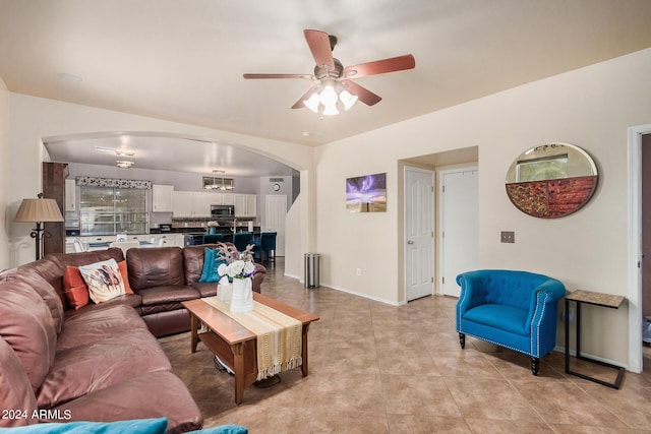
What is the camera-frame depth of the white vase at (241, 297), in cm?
256.6
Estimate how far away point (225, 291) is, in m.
2.840
